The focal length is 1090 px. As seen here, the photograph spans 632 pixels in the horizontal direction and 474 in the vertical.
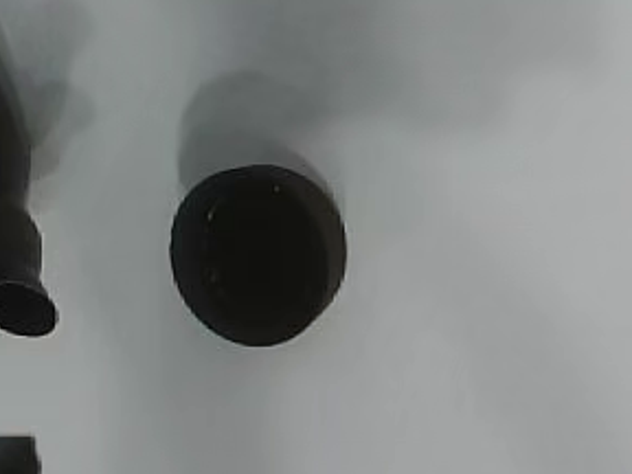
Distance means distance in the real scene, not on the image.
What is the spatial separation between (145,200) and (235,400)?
6.8 centimetres

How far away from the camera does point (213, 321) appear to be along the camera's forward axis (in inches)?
12.31

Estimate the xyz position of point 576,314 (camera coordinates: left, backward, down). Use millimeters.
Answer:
(-71, -300, 21)

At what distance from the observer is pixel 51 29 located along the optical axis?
342 mm

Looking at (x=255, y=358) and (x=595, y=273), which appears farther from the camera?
(x=255, y=358)

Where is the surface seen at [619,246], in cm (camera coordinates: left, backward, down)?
(-8.1, -29.2, 0.3)

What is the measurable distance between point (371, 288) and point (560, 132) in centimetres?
7.1

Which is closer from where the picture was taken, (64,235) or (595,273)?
(595,273)

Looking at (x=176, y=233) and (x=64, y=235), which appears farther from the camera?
(x=64, y=235)

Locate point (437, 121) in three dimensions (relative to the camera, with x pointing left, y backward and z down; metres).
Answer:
(-0.034, -0.303, -0.032)

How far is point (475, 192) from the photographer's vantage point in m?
0.303

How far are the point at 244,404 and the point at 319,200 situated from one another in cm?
7.3

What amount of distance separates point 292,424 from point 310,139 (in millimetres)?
89

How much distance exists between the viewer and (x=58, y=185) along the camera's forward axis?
0.352 meters

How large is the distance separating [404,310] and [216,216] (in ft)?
0.200

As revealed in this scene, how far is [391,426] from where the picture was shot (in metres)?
0.327

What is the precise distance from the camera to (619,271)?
0.294 metres

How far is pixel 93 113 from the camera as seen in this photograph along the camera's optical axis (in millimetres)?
342

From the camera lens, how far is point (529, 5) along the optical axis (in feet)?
0.946

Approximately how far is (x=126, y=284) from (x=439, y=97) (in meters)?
0.119

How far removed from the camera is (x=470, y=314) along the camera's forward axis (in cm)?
31.1
